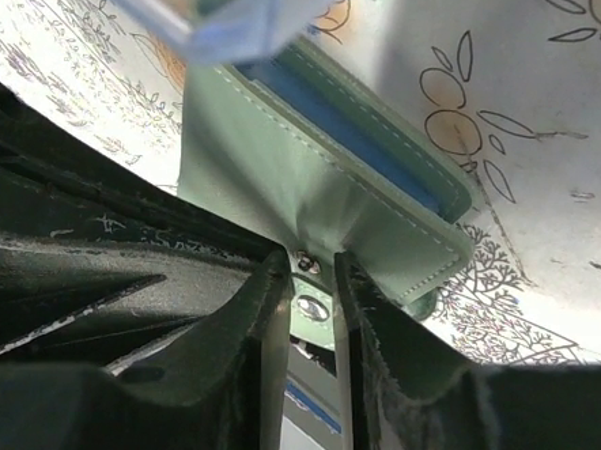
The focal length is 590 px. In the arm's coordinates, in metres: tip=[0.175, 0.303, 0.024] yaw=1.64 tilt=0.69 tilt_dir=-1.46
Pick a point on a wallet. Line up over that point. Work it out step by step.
Wallet: at (310, 166)
Going straight down, the gripper lands at: (358, 213)
Error right in the picture ≈ -0.003 m
Error up in the picture ≈ 0.031 m
Picture right, in the arm's axes = (cos(yaw), sin(yaw)) = (cos(1.64), sin(1.64)) = (-0.069, 0.998)
Picture up, in the arm's axes = (-sin(yaw), cos(yaw)) = (-0.998, -0.069)
Move = error right × picture right + error up × picture up = -0.003 × (-0.069, 0.998) + 0.031 × (-0.998, -0.069) = (-0.031, -0.005) m
Goal = tip + move = (0.175, 0.303) + (-0.031, -0.005) = (0.144, 0.298) m
Length of the move = √((-0.031)² + (-0.005)²) = 0.031 m
Lined up already (within 0.02 m)? 0.031 ≥ 0.02, so no
